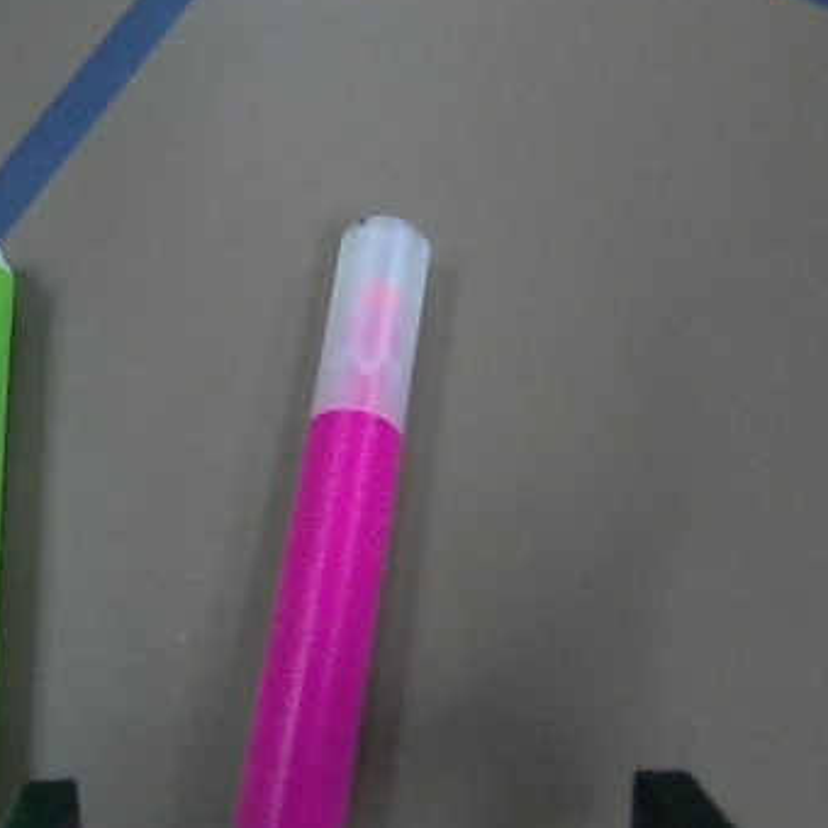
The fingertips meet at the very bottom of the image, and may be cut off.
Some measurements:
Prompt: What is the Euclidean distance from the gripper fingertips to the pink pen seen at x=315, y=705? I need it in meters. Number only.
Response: 0.017

